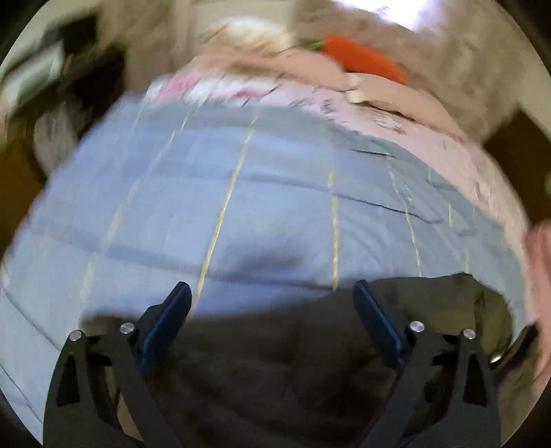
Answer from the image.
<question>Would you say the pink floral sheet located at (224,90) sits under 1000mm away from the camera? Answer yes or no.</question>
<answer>Yes.</answer>
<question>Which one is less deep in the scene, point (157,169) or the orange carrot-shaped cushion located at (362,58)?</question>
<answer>point (157,169)</answer>
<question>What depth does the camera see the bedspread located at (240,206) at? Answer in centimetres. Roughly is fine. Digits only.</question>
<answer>31</answer>
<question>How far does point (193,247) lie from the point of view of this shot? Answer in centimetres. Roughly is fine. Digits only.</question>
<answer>26</answer>
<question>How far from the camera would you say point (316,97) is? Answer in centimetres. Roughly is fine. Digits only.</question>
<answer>63</answer>
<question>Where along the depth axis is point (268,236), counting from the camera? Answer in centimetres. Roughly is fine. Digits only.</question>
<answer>29</answer>
